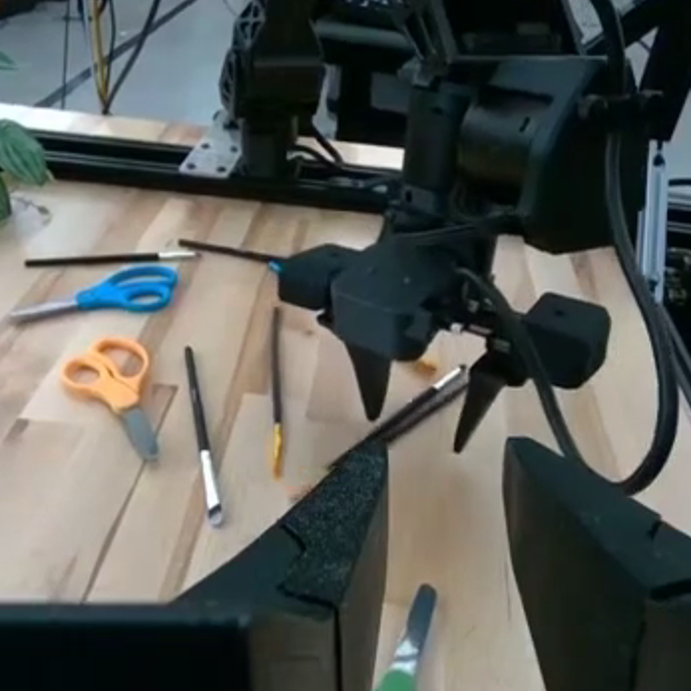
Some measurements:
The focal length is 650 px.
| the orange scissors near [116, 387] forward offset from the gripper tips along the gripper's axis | 284 millimetres. |
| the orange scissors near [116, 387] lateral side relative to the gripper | Left. |
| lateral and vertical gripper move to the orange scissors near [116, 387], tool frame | Left 185 millimetres, down 107 millimetres. |
